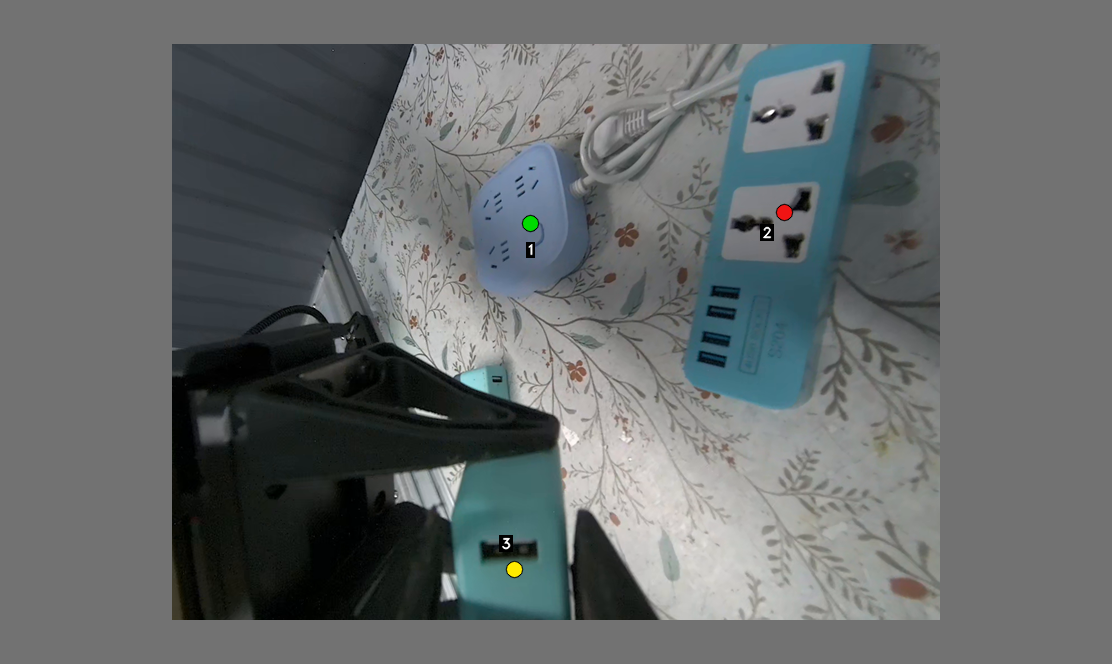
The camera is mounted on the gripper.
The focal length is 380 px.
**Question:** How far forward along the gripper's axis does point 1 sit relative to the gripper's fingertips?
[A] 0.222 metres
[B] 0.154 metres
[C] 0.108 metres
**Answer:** [A] 0.222 metres

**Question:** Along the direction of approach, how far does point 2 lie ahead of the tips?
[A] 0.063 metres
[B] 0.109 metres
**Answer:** [B] 0.109 metres

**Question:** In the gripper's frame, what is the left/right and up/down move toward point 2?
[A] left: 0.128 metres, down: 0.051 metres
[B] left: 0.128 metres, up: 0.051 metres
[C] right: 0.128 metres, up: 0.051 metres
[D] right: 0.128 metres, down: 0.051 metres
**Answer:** [C] right: 0.128 metres, up: 0.051 metres

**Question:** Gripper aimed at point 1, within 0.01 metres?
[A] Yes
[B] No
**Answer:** [B] No

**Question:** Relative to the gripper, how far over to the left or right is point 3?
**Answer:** Right: 0.002 metres.

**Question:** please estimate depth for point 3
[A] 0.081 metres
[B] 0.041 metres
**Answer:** [A] 0.081 metres

